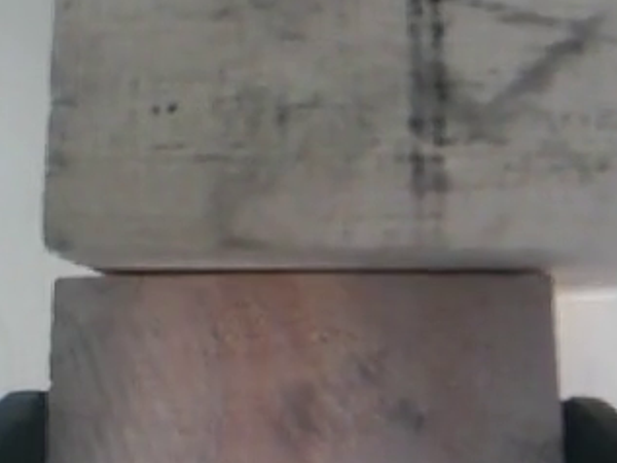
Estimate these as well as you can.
Prompt: Quick one: depth of the largest cube at (x=431, y=4) (cm)?
Response: 10 centimeters

Prompt: Need to know the nearer one: the surface at (x=213, y=32) or the surface at (x=28, y=142).
Response: The surface at (x=213, y=32)

Prompt: The largest cube at (x=431, y=4) is how far from the surface at (x=28, y=142) (cm)?
Response: 11 centimeters

Prompt: Compare the surface at (x=228, y=425) with the surface at (x=32, y=14): which one is closer to the camera?
Response: The surface at (x=228, y=425)

